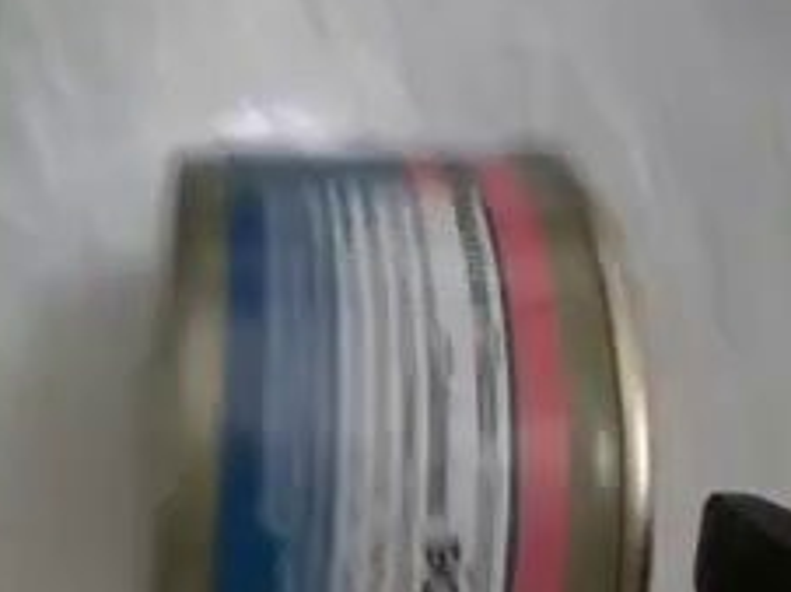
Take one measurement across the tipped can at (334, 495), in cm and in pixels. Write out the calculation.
Physical size ~ 4.8 cm
Edges: (158, 490), (645, 504)
Apparent size = sqrt((645 - 158)**2 + (504 - 490)**2) = 487 px
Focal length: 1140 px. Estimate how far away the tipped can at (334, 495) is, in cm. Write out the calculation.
Distance from the camera = focal length * physical size / apparent size = 1140 * 4.8 / 487 = 11.2 cm
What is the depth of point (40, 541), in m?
0.18
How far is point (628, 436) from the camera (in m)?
0.11
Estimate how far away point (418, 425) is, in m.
0.11
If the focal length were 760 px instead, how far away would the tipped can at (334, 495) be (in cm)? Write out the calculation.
Distance from the camera = focal length * physical size / apparent size = 760 * 4.8 / 487 = 7.5 cm
